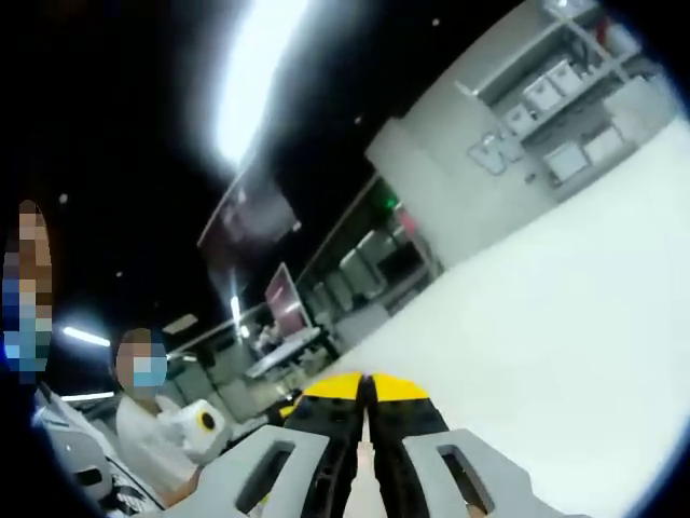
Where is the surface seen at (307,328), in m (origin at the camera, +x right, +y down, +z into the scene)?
(-0.177, 0.214, 0.740)

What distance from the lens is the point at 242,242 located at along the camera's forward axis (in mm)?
833

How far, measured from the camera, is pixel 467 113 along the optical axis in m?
2.108

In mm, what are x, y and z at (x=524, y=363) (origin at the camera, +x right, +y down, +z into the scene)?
(192, 113, 194)

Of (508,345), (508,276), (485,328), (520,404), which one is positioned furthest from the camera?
(508,276)

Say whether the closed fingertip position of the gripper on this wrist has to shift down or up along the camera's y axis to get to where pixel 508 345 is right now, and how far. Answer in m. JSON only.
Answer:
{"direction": "down", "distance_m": 0.055}

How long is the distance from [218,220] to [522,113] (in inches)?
92.92

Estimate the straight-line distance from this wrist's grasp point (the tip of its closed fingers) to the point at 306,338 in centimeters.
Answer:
61.9

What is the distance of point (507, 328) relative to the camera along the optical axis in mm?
293

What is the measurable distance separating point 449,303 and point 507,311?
310mm

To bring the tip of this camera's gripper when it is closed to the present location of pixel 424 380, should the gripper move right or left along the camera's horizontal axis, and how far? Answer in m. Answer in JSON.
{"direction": "right", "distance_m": 0.094}

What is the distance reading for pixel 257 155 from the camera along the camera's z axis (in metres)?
0.733

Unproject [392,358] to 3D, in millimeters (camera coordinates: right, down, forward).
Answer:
(81, 226, 516)

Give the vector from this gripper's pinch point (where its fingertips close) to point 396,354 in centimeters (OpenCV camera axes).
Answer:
(8.0, 16.6, 40.5)

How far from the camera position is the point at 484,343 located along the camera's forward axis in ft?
1.005

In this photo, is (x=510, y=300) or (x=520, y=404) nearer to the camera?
(x=520, y=404)

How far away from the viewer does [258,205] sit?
76.7 centimetres

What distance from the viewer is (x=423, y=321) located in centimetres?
66.3

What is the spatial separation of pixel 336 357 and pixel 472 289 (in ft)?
2.039

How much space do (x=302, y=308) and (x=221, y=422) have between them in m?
0.567

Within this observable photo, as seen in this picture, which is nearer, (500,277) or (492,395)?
(492,395)

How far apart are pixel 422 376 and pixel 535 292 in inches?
9.89

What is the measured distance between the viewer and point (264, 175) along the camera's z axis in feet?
2.405

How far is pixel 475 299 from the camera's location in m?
0.515

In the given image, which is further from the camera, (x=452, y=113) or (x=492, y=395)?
(x=452, y=113)

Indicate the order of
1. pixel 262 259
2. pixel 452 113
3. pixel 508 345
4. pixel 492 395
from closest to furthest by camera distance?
pixel 492 395, pixel 508 345, pixel 262 259, pixel 452 113

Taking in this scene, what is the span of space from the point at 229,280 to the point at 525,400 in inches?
42.49
